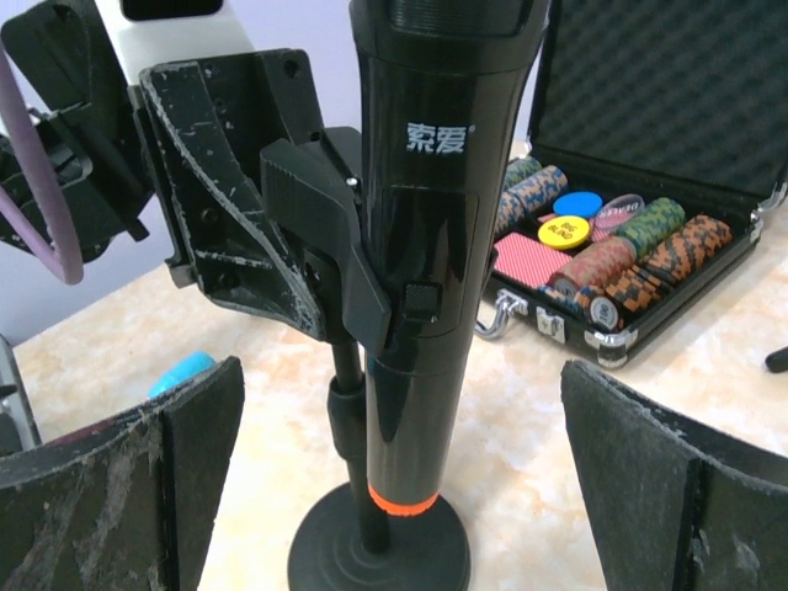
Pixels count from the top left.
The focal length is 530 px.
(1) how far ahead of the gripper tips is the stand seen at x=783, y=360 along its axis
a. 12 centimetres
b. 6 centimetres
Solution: a
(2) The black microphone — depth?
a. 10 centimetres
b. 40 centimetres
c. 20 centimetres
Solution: a
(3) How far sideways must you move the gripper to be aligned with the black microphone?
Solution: right: 1 centimetre
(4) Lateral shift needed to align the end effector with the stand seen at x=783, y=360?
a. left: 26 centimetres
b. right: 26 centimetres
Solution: b
